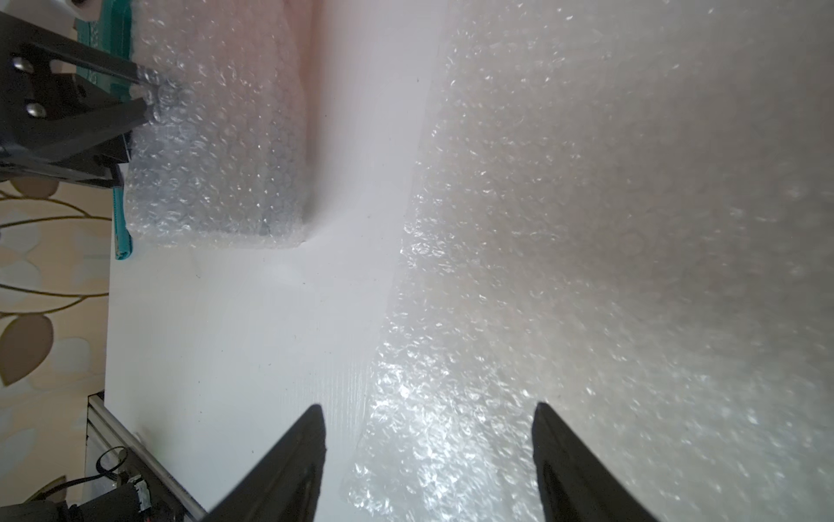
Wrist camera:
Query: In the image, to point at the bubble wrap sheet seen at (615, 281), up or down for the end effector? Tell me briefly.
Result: I'd say up.
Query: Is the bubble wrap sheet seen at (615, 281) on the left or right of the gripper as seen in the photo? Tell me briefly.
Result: Right, judging by the image.
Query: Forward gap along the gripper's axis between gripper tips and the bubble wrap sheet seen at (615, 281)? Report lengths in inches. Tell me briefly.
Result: About 2.5 in.
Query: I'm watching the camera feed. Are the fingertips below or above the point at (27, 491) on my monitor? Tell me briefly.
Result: The fingertips appear above the point at (27, 491) in the picture.
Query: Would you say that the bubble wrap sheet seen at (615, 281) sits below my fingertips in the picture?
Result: No.
